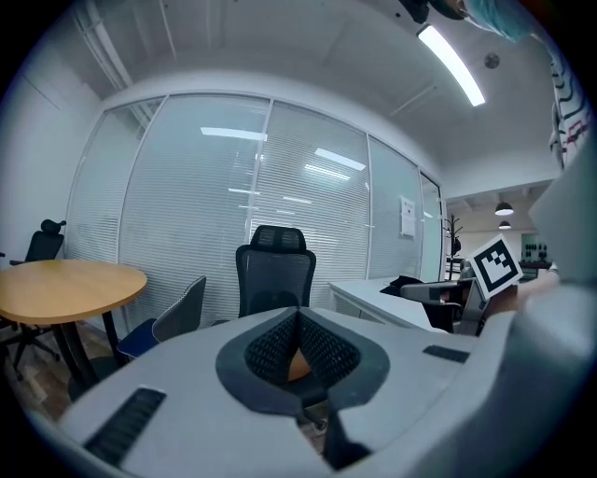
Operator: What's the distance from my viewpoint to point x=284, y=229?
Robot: roughly 97.0 centimetres
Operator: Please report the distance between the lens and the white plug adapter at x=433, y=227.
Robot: no white plug adapter in this image
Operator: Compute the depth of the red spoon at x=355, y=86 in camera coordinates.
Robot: not in this picture
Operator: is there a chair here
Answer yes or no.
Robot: yes
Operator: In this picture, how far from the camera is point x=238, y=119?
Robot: roughly 97.3 centimetres
